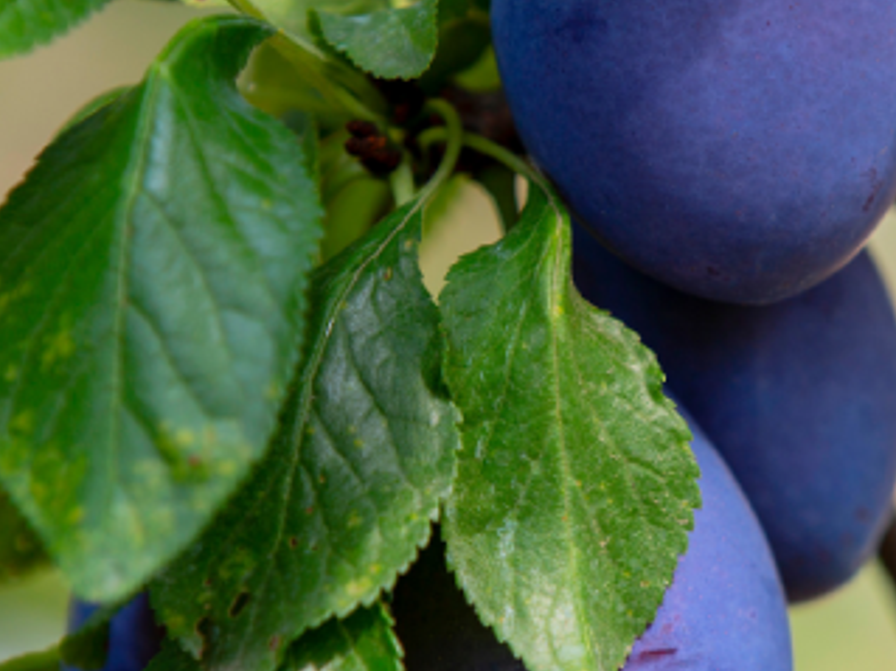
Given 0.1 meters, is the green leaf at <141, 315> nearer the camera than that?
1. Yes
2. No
2
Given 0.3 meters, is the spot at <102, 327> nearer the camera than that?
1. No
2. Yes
2
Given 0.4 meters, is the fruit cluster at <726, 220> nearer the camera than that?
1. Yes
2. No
1
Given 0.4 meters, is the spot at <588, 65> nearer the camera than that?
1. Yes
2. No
1
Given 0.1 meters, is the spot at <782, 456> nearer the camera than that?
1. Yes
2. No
2
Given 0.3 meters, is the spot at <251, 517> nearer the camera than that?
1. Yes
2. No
1
